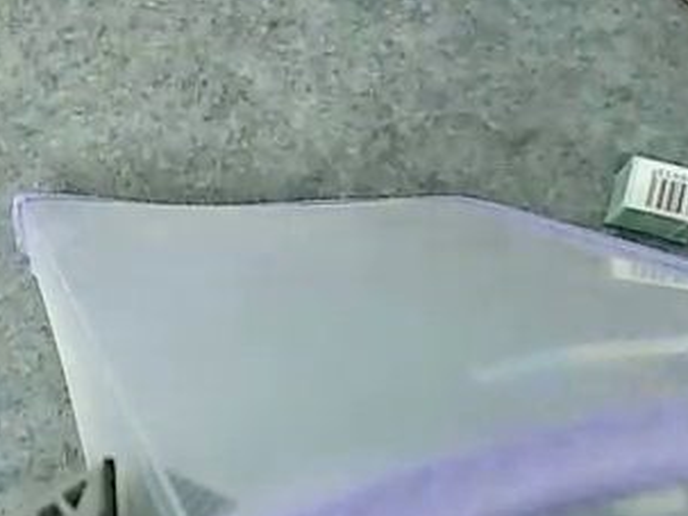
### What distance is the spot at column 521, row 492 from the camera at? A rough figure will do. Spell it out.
ninety-six millimetres

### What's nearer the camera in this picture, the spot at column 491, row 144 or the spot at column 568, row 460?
the spot at column 568, row 460

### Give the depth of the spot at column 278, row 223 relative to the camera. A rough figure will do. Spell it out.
two hundred seventy-six millimetres

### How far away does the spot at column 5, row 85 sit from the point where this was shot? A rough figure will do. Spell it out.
three hundred seven millimetres

